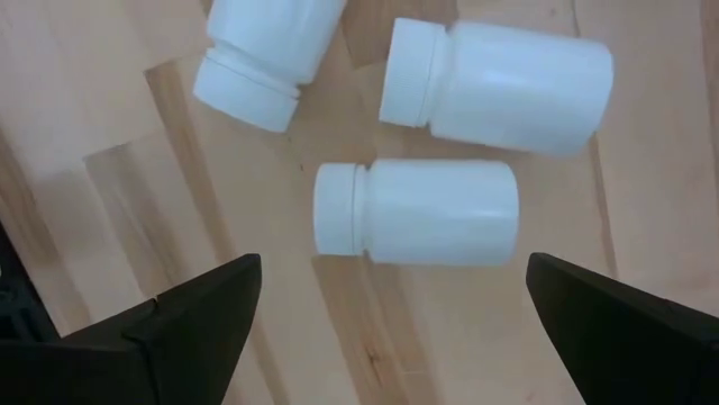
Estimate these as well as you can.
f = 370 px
1. distance left right from fingers to the small white plastic pill bottle seen at <271, 34>? A rough figure will do.
Left 0.04 m
2. aligned with the cap seen at <416, 34> within 0.03 m? Write 1 for yes and 0 for no.
0
3. Looking down the gripper's axis, how far ahead of the tips is the cap seen at <416, 34>? A rough figure will do.
About 0.03 m
4. Along the tool's pointing axis, how far past the tip is the small white plastic pill bottle seen at <271, 34>? A rough figure will do.
About 0.03 m
